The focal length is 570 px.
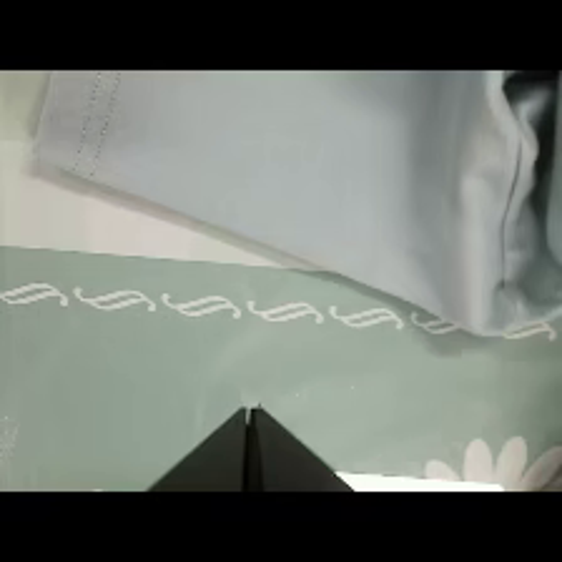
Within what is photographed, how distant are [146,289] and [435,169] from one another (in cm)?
14.2

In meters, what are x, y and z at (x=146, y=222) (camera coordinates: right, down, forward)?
(-0.043, -0.040, 0.252)

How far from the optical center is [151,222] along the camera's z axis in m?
0.25

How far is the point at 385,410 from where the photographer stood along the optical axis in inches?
11.70

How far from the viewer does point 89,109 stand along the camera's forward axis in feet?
0.79

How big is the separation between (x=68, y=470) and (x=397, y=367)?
0.17m

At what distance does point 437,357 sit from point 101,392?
169 mm

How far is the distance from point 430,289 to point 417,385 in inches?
2.00

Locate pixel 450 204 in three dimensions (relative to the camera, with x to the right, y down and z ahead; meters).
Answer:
(0.094, -0.049, 0.262)

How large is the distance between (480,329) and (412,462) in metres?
0.08

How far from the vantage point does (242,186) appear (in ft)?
0.84

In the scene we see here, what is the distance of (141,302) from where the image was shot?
268mm

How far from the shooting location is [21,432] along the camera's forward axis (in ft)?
0.93

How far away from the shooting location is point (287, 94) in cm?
24.7

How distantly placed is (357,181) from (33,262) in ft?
0.50

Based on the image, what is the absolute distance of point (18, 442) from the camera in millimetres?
284

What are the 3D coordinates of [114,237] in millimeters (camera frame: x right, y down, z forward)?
(-57, -33, 253)

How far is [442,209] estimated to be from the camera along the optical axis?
264 mm
